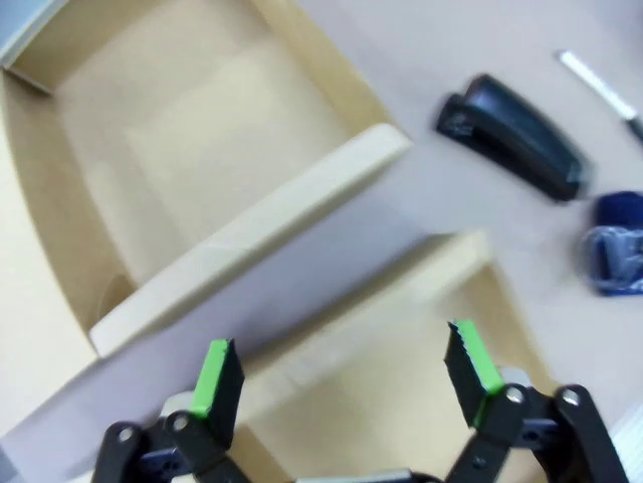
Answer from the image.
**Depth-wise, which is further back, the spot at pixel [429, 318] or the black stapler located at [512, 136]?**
The spot at pixel [429, 318].

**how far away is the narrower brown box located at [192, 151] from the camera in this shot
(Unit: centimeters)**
25.0 centimeters.

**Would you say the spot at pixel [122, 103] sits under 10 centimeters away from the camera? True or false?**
False.

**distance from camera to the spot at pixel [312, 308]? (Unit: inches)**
10.0 inches.

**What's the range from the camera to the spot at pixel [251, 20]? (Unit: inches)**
10.0 inches.

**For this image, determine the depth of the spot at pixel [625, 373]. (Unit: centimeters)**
25.6 centimeters.

